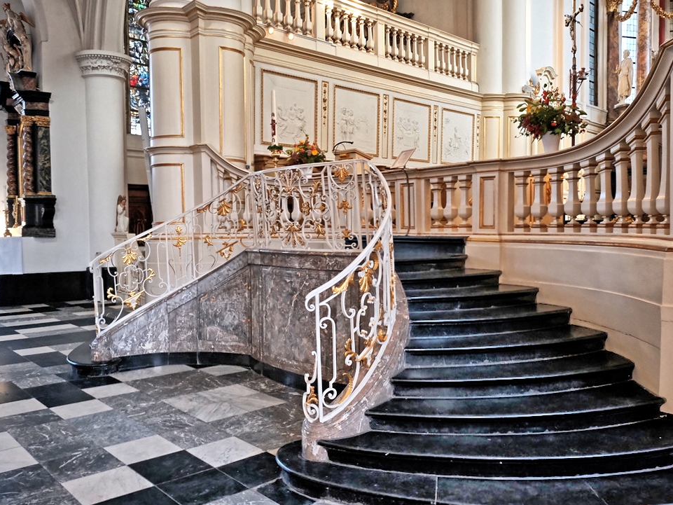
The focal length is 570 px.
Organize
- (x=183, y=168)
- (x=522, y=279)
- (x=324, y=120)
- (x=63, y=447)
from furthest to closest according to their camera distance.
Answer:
1. (x=324, y=120)
2. (x=183, y=168)
3. (x=522, y=279)
4. (x=63, y=447)

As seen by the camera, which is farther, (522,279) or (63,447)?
(522,279)

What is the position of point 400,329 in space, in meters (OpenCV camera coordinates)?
(0.41, 0.50, 3.68)

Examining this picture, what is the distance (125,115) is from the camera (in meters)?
11.1

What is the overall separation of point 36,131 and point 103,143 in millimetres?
1125

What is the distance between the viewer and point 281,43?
8.11 m

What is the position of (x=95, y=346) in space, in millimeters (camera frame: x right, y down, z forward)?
(-2213, 862, 5213)

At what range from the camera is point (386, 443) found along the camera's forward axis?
9.92 ft

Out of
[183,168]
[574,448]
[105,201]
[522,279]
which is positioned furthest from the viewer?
[105,201]

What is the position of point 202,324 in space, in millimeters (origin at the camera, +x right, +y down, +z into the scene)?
(-1298, 700, 5520)

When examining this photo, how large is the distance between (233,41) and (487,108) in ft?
20.1

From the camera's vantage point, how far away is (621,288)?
3.85 meters

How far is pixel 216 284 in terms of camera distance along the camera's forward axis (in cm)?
544

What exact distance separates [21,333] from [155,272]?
1875 mm

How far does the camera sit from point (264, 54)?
7.99 metres

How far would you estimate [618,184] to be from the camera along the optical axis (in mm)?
3870

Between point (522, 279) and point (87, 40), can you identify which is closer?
point (522, 279)

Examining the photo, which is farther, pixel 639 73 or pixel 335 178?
pixel 639 73

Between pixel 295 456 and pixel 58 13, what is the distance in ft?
32.9

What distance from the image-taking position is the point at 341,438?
3.10m

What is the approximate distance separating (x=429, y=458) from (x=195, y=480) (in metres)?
1.23

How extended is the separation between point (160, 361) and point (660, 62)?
186 inches

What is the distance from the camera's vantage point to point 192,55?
23.2 ft
